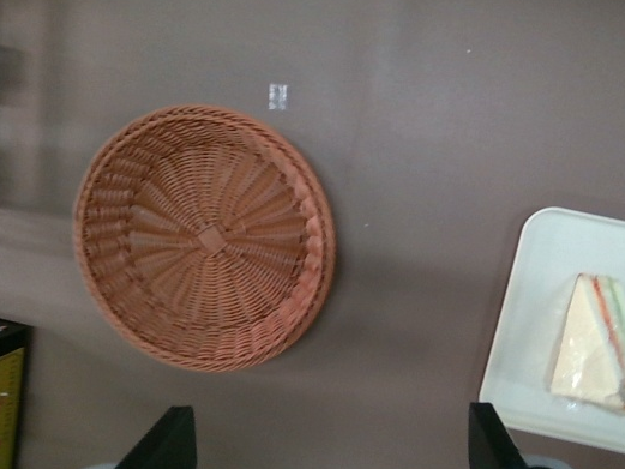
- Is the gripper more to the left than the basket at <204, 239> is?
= No.
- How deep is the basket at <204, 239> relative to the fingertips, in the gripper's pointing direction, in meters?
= 0.39
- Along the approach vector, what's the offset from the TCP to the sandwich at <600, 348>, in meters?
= 0.30
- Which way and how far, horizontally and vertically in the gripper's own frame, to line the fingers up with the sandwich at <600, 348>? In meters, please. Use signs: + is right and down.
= +0.26, +0.11
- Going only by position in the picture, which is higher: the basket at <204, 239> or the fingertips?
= The basket at <204, 239>.
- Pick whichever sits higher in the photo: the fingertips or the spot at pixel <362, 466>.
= The fingertips.
